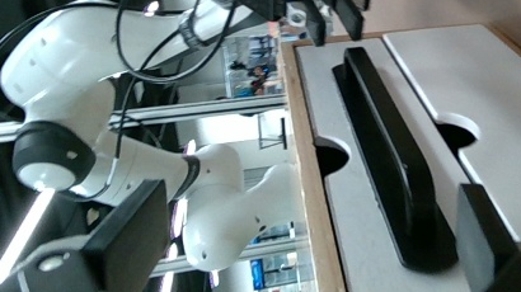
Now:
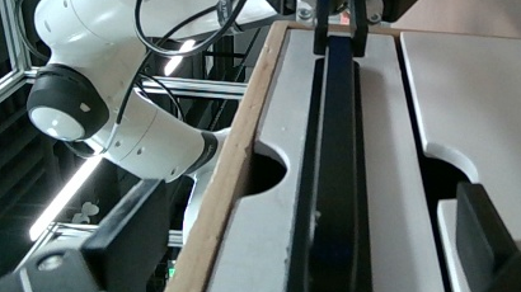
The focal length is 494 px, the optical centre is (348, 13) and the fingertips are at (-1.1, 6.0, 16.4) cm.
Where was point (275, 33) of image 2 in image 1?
[285, 52]
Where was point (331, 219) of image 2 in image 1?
[416, 167]
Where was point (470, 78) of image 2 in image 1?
[450, 62]
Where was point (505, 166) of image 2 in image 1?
[499, 122]
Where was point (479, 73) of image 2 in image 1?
[455, 57]
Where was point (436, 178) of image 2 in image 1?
[452, 136]
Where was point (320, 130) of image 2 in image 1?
[376, 113]
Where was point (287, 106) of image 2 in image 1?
[326, 107]
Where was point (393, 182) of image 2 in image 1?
[425, 144]
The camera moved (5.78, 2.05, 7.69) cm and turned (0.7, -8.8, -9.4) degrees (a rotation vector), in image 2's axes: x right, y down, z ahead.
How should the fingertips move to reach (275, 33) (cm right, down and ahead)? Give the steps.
Same point in image 1: (285, 52)
Lens distortion: small
Corrected for the turn = (285, 52) rotated by (-0.7, 8.8, 9.4) degrees = (355, 53)
Shift in x = 355 - 275 = 80 px
Pixels from centre = 355 - 348 = 7 px
Depth = (focal length * move right - pixels from centre * move ahead) / shift = (494 * 5.78 - 7 * 7.69) / 80 = (2855.32 - 53.83) / 80 = 2801.49 / 80 = 35.0 cm
Right of the camera = (x - centre x) * depth / focal length = (275 - 348) * 35.0 / 494 = -5.2 cm
Down from the camera = (y - centre y) * depth / focal length = (33 - 13) * 35.0 / 494 = 1.4 cm
Offset = (right, down, depth) - fingertips = (-5.2, 1.4, 35.0) - (-1.1, 6.0, 16.4) = (-4.1, -4.6, 18.6) cm
Would closing now pinch that exact spot? no
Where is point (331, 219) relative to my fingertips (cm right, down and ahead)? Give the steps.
Same point in image 1: (416, 167)
Lens distortion: small
Corrected for the turn = (416, 167) rotated by (-0.7, 8.8, 9.4) degrees = (468, 194)
Shift in x = 468 - 331 = 137 px
Pixels from centre = 468 - 348 = 120 px
Depth = (focal length * move right - pixels from centre * move ahead) / shift = (494 * 5.78 - 120 * 7.69) / 137 = (2855.32 - 922.8) / 137 = 1932.52 / 137 = 14.1 cm
Right of the camera = (x - centre x) * depth / focal length = (331 - 348) * 14.1 / 494 = -0.5 cm
Down from the camera = (y - centre y) * depth / focal length = (219 - 13) * 14.1 / 494 = 5.9 cm
Offset = (right, down, depth) - fingertips = (-0.5, 5.9, 14.1) - (-1.1, 6.0, 16.4) = (0.6, -0.1, -2.3) cm
Would closing now pinch that exact spot? yes
